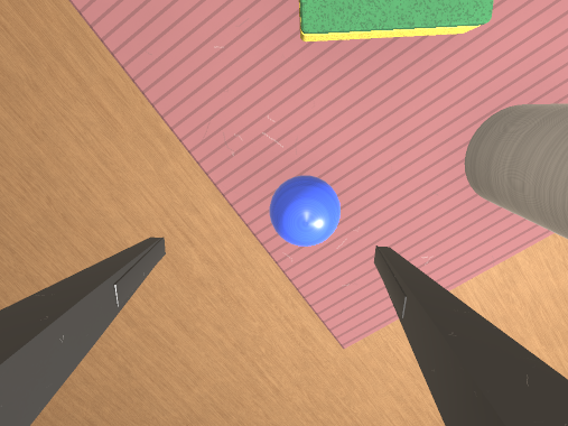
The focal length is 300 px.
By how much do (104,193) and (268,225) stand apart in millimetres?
1160

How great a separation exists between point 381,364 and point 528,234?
54.63 inches

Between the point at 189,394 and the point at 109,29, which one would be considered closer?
the point at 109,29

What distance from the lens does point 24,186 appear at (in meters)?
1.170

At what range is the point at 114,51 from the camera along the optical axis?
0.187 meters

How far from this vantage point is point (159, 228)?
121.1 cm

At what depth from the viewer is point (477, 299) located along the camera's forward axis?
1.280 metres

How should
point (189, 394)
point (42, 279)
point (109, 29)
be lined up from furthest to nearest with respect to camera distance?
point (189, 394)
point (42, 279)
point (109, 29)

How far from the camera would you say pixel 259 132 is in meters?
0.201

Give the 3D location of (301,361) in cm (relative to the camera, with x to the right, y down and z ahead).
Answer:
(8.2, 66.5, 141.1)

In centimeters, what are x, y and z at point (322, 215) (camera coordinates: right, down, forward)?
(2.2, 0.1, 17.3)

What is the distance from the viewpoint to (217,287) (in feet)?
4.246

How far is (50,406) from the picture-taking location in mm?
1535

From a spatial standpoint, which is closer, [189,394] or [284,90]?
[284,90]

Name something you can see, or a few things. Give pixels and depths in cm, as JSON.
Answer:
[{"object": "ball", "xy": [305, 211], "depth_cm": 17.1}, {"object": "mug", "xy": [557, 167], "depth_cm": 13.1}]

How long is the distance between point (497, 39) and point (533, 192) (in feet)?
0.335

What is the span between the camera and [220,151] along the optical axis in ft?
0.675

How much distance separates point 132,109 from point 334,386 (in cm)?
144.7
